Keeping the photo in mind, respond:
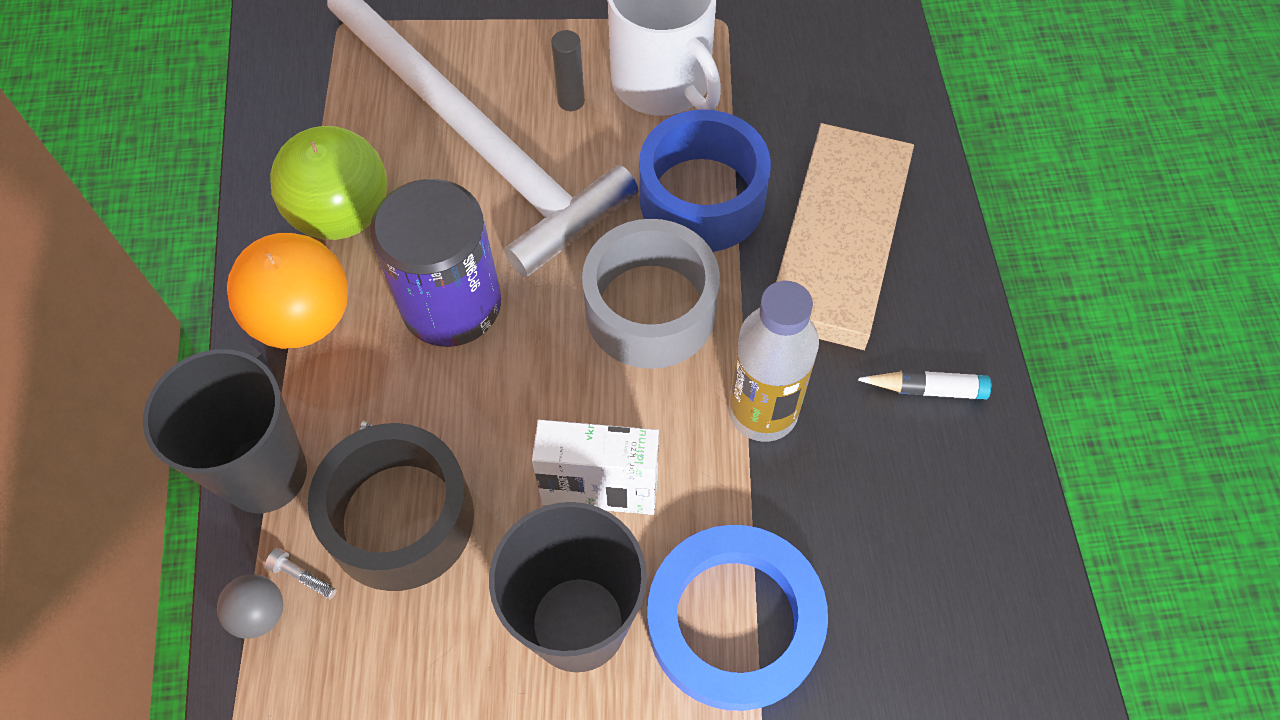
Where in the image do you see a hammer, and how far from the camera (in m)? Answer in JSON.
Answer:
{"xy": [495, 147], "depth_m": 0.878}

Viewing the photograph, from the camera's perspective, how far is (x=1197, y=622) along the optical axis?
4.449 ft

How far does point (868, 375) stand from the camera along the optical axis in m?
0.818

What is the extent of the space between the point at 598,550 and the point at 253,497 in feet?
0.744

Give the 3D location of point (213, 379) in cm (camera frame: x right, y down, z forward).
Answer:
(-27.0, 1.2, 72.7)

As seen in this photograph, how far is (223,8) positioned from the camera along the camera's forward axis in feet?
5.886

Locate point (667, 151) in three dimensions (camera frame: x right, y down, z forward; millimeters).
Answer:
(21, -159, 875)

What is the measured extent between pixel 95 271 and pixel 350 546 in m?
0.752

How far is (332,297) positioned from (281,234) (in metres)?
0.058

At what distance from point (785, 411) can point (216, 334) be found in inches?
16.37

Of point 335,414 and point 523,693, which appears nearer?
point 523,693

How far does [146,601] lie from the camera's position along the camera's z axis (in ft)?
4.392

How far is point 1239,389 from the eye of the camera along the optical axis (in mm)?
1491

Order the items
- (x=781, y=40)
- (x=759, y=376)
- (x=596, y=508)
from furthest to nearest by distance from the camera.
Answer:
(x=781, y=40), (x=759, y=376), (x=596, y=508)

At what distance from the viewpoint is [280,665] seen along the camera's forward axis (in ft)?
2.389

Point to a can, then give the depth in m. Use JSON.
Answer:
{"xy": [437, 261], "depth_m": 0.733}

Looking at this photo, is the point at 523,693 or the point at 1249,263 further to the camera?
the point at 1249,263

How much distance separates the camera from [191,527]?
55.74 inches

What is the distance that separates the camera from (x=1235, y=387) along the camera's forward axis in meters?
1.492
